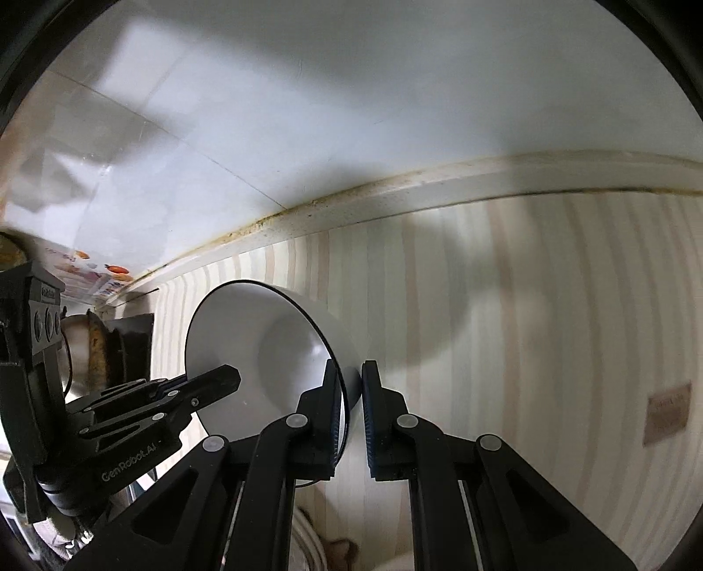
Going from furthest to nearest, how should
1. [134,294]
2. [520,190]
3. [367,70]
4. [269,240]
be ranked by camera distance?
[134,294] → [269,240] → [520,190] → [367,70]

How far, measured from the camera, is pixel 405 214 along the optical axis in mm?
257

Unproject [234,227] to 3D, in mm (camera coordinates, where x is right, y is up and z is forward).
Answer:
(-142, 87, 307)

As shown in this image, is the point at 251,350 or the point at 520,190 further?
the point at 520,190

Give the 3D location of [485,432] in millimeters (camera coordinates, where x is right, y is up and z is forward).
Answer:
(110, -110, 181)

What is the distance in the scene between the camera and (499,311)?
0.199 metres

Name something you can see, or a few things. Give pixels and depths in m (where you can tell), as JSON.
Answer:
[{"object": "bowl", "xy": [259, 347], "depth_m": 0.171}, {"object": "brown tag", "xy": [668, 413]}]

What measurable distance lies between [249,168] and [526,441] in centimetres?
32.5

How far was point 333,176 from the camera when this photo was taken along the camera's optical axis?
0.733ft

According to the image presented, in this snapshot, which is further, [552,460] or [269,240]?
[269,240]

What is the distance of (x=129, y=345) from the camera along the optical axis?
504mm

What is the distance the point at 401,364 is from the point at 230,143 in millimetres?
232

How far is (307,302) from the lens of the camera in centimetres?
12.2

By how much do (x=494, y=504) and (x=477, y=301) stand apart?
18.8cm

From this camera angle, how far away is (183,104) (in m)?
0.122

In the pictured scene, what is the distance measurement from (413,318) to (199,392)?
17.8cm

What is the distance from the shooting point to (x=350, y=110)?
14.9cm

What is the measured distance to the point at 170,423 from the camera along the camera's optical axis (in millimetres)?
102
